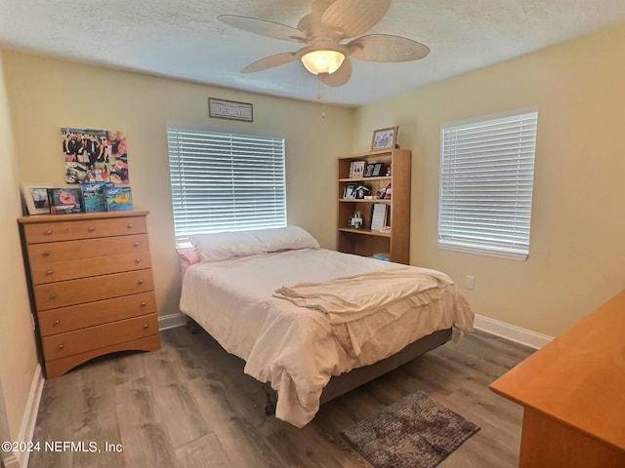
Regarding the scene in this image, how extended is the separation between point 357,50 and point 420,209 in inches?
80.0

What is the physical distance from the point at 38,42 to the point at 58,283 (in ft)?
5.36

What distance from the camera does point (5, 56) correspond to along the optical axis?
92.8 inches

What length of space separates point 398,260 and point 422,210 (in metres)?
0.59

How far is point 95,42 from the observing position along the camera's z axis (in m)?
2.25

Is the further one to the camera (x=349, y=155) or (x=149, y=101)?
(x=349, y=155)

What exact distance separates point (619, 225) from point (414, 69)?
1909mm

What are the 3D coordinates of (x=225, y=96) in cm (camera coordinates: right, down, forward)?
(-87, -138, 331)

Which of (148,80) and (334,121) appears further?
(334,121)

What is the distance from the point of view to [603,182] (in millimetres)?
2287

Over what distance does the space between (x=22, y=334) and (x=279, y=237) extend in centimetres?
205

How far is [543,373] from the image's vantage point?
3.25ft

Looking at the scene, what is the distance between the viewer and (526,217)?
2721 millimetres

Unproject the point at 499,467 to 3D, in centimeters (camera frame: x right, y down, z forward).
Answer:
(86, 108, 154)

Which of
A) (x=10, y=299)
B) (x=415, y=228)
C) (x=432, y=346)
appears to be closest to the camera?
(x=10, y=299)

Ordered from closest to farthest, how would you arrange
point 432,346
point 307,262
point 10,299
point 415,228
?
point 10,299 → point 432,346 → point 307,262 → point 415,228

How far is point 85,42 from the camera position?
7.38ft

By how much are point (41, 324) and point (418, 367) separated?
2.64 m

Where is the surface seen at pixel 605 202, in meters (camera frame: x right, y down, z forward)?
(2.02, -0.22, 2.28)

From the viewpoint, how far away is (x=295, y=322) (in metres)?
1.65

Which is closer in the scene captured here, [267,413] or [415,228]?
[267,413]

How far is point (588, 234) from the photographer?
238cm

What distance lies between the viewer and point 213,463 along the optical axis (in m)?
1.58
